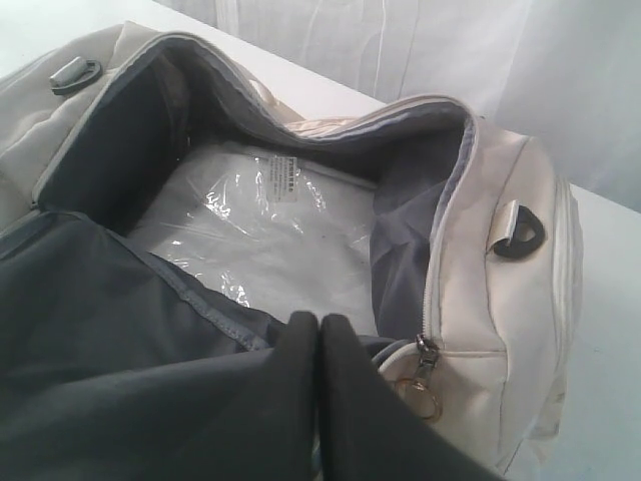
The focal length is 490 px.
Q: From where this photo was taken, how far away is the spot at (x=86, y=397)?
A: Roughly 31.1 cm.
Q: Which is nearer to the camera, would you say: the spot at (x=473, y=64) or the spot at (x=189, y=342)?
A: The spot at (x=189, y=342).
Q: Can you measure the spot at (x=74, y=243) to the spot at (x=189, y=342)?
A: Roughly 11.2 cm.
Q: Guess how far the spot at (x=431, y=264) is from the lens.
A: Roughly 30.7 cm.
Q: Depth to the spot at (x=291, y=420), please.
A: Roughly 7.3 cm.
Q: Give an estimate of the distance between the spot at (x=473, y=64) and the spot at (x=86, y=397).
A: Roughly 68.4 cm.
